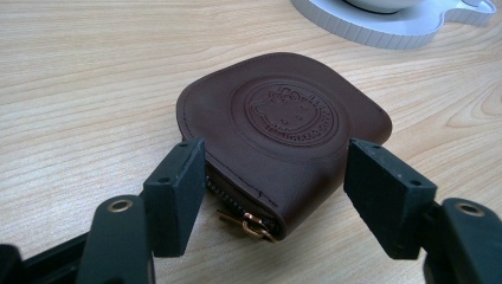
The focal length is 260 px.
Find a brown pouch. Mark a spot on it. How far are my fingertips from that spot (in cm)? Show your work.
Where the fingertips would meet: at (273, 159), depth ≈ 11.4 cm
Brown pouch: at (276, 111), depth ≈ 13.1 cm
Forward = object depth - fingertip depth = 13.1 - 11.4 = 1.7 cm
Right of the fingertips ≈ 0.3 cm
Down from the fingertips ≈ -2.3 cm
Distance = √(forward² + right² + down²) = √(1.7² + 0.3² + (-2.3)²) = 2.9 cm
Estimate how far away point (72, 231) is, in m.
0.113
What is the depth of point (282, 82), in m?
0.147
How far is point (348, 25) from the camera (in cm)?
23.5
